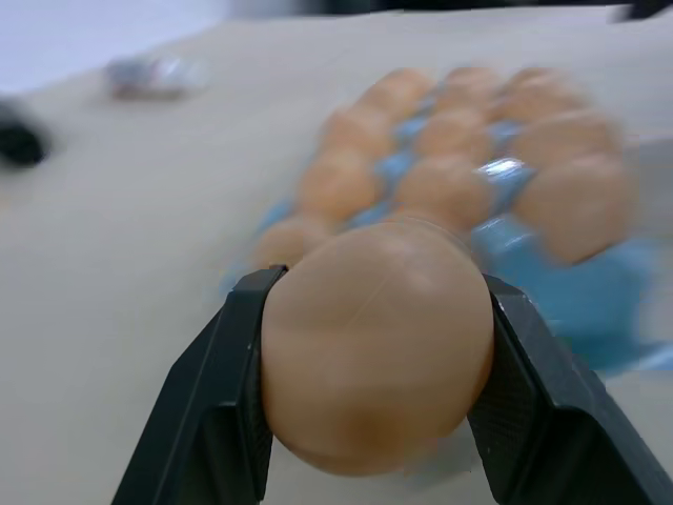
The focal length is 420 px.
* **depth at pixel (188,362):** 6.3 cm
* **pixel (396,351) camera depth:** 6.4 cm
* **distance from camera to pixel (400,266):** 6.8 cm
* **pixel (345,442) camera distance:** 6.3 cm
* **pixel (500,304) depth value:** 7.2 cm
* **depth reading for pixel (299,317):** 6.8 cm
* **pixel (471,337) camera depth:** 6.7 cm
